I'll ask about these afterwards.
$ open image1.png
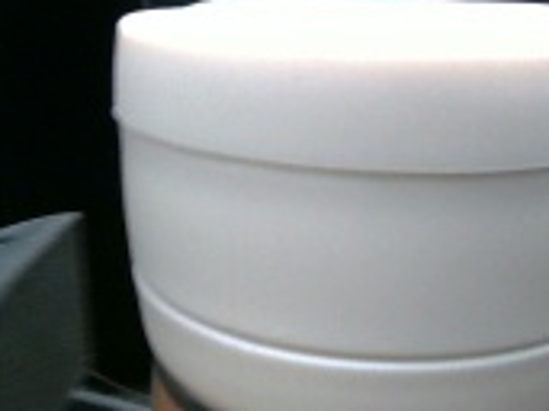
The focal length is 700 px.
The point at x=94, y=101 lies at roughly 1.29 m from the camera.
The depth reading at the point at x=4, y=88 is 1.31 m.
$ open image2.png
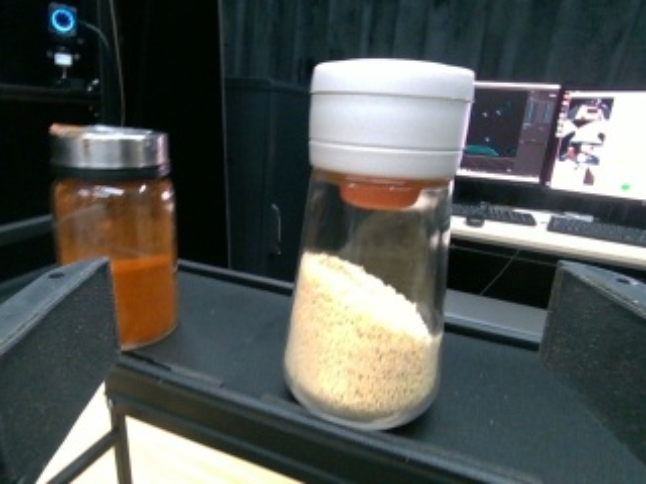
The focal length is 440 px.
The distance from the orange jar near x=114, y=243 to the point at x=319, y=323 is 0.11 m.
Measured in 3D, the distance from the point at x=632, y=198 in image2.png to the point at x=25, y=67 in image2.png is 1.89 m.
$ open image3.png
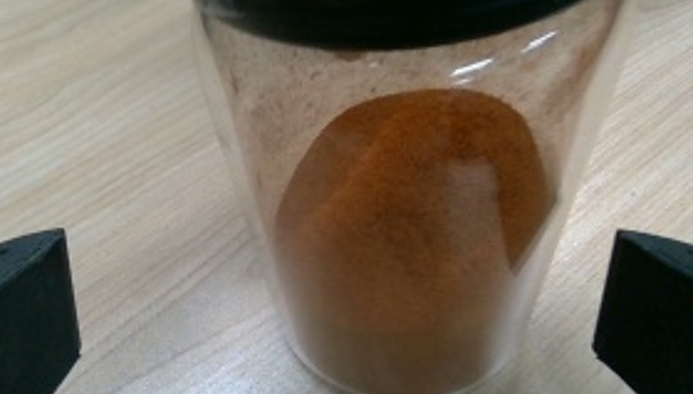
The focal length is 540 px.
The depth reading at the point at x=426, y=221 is 0.10 m.
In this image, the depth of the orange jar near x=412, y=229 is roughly 0.10 m.
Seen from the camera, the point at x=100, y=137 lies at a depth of 0.25 m.
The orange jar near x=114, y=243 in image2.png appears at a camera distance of 0.20 m.
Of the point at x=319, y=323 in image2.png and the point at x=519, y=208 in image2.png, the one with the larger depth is the point at x=519, y=208 in image2.png.
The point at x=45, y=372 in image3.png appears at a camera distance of 0.08 m.
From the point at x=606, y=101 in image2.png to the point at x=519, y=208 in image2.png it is 0.45 m.
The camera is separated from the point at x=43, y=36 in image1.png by 1.27 m.
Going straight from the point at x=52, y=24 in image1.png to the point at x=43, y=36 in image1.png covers 0.03 m.
